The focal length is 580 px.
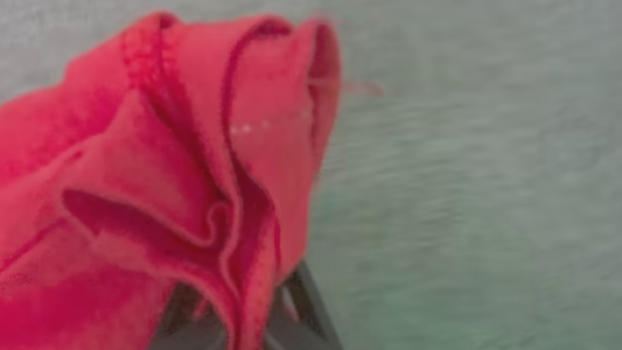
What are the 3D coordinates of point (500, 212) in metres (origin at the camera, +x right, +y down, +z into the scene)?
(0.044, 0.009, 0.143)

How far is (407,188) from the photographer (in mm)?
145

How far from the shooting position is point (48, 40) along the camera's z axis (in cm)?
16.2

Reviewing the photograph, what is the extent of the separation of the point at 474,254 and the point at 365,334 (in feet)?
0.103

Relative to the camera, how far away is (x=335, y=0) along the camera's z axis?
0.519 feet

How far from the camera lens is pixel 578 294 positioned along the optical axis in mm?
139

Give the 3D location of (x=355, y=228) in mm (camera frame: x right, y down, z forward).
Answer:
(10, 13, 144)

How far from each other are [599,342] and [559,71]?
0.064 meters

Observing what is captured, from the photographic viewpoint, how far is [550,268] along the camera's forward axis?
0.459 feet

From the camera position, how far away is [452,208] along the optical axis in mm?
144

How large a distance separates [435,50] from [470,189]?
0.121 ft

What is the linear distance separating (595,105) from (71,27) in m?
0.142

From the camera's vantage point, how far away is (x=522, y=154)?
0.146 metres

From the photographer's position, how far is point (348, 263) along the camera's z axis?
142 mm

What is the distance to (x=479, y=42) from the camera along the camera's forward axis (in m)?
0.153

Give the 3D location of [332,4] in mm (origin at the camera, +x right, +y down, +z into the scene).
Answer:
(6, -47, 158)
